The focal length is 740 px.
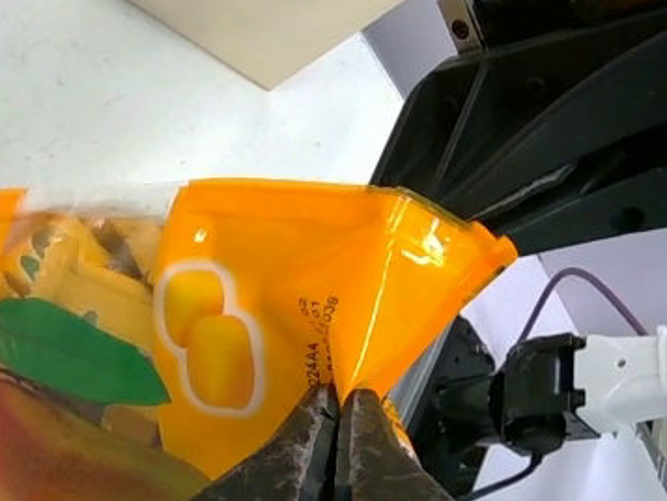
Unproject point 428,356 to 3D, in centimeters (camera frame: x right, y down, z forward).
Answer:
(8.8, 9.8, 66.8)

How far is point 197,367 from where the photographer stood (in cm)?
14.8

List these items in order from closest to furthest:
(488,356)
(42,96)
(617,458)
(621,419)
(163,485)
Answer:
1. (163,485)
2. (42,96)
3. (621,419)
4. (488,356)
5. (617,458)

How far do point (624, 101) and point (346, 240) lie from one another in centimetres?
7.8

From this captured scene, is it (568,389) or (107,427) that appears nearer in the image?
(107,427)

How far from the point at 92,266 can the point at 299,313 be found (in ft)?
0.161

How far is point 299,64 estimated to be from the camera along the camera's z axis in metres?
0.555

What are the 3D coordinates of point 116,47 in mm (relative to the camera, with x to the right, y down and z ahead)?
(-138, -129, 490)

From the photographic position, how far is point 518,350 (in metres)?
0.584

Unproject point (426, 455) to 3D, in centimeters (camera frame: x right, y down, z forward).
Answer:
(8.0, 17.5, 61.1)

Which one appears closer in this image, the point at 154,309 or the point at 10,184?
the point at 154,309

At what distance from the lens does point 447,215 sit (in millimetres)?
153

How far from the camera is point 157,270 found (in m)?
0.153

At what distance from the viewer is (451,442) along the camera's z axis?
627mm

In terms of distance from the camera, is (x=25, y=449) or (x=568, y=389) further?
(x=568, y=389)

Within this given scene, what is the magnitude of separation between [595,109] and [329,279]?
79 mm

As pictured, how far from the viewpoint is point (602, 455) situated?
2.928 ft

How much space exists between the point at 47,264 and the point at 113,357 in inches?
1.01

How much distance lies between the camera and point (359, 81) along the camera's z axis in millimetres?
689

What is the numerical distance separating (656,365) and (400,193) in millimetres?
436

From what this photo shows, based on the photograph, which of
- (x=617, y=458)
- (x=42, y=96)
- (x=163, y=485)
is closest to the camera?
(x=163, y=485)

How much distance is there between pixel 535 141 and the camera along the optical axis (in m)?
0.176

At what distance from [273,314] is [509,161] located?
7.3 centimetres
